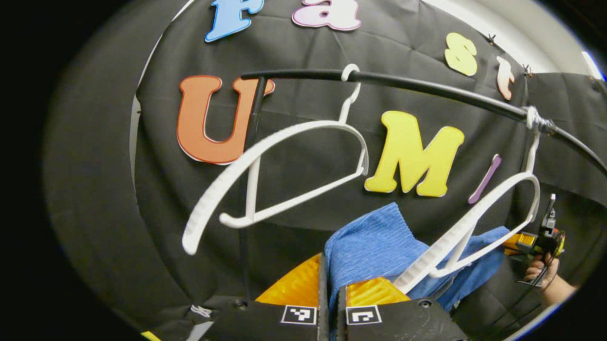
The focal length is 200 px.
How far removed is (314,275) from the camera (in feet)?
0.346

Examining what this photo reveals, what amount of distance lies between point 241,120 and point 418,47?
0.624m

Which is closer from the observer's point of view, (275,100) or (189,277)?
(275,100)

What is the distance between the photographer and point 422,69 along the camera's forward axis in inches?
18.29

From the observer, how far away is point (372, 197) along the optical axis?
0.571 meters

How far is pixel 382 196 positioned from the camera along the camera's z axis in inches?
22.61

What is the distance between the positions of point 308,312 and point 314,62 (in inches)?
22.25

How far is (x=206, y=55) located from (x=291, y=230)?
2.167 ft

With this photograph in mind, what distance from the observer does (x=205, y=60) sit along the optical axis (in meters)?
0.438

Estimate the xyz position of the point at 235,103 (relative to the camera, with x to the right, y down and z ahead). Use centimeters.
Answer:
(-19.3, -20.6, 48.2)

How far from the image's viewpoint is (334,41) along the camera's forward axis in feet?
1.435

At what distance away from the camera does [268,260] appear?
0.611 meters

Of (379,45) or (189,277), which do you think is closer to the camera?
(379,45)

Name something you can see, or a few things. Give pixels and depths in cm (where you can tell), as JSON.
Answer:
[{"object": "black clothes rail", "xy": [432, 90], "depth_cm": 15.2}, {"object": "blue garment", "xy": [371, 245]}]

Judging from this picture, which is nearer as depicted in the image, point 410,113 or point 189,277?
point 410,113

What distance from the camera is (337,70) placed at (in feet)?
0.679

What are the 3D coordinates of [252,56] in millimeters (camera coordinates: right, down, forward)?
(-157, -357, 444)

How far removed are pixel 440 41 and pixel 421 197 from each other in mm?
691
